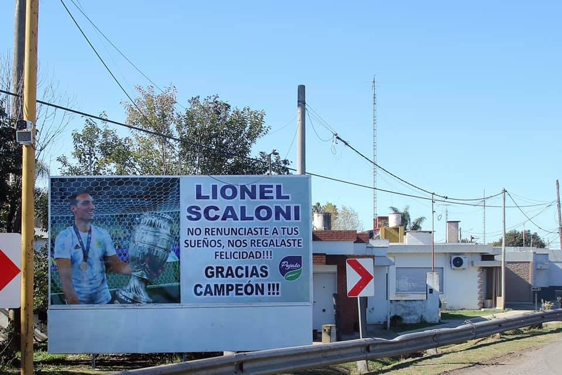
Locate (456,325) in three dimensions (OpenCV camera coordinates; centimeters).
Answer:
(772, 607, 2845)

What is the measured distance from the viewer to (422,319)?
30250 millimetres

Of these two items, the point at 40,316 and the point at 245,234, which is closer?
the point at 245,234

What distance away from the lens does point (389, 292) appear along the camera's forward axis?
96.7 feet

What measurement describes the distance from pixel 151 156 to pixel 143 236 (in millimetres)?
11789

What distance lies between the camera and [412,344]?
1445 centimetres

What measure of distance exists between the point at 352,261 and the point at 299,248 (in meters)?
2.08

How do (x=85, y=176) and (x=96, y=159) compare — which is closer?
(x=85, y=176)

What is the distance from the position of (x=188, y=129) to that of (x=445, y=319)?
53.7ft

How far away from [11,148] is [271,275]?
259 inches

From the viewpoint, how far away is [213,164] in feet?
83.4

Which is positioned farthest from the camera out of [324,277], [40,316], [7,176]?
[324,277]

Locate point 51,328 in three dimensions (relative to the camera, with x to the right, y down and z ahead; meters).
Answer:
(-5.25, 3.23, 14.81)

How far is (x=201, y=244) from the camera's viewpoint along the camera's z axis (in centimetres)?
1515

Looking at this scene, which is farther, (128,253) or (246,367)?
(128,253)

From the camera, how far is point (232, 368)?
10.5 meters

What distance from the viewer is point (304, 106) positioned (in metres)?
17.6

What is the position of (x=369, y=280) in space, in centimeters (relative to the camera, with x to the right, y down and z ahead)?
(186, 196, 1362)

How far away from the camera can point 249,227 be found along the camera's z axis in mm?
15266

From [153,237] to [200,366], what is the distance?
5816 millimetres

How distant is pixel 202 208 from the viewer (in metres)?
15.2

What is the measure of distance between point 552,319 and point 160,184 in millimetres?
14480

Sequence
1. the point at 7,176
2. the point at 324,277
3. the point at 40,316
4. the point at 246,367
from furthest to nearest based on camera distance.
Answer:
the point at 324,277
the point at 40,316
the point at 7,176
the point at 246,367
